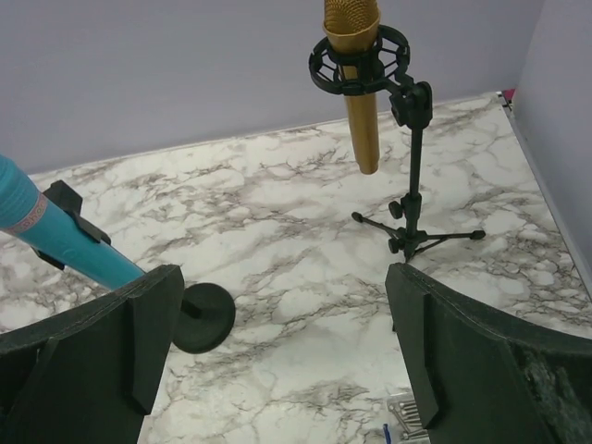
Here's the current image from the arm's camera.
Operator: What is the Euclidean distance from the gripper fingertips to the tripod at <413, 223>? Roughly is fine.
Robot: It measures 0.33 metres.
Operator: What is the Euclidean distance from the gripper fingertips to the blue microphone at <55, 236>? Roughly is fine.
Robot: It measures 0.21 metres.
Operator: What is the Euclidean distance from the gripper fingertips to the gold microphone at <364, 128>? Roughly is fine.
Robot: It measures 0.29 metres.
